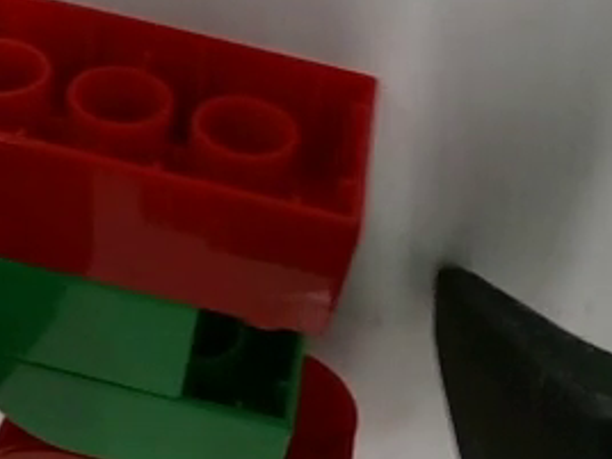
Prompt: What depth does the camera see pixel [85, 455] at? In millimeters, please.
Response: 132mm

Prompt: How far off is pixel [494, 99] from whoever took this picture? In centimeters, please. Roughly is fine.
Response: 12cm

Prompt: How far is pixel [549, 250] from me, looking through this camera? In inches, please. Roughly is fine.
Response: 6in

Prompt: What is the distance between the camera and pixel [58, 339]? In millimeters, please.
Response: 114mm

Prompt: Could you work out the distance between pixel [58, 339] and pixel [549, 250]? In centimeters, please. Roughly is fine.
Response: 7cm

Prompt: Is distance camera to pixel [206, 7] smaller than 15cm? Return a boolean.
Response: True

